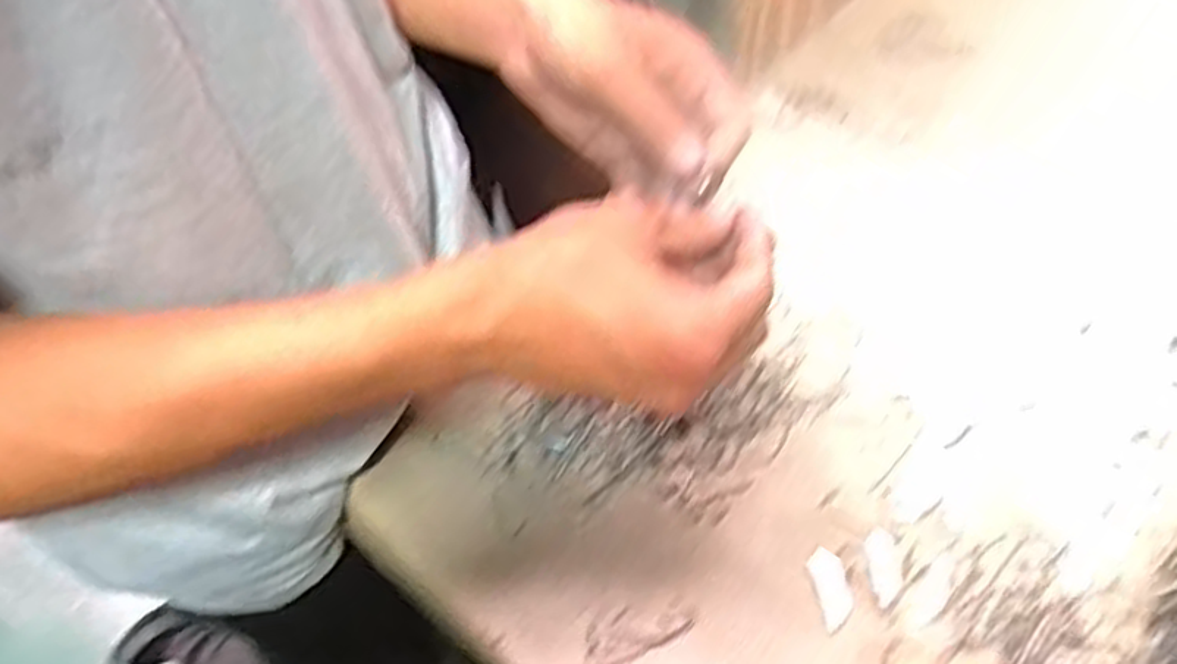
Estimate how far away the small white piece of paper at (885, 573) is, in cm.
48.8
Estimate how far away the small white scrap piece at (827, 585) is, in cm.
48.3
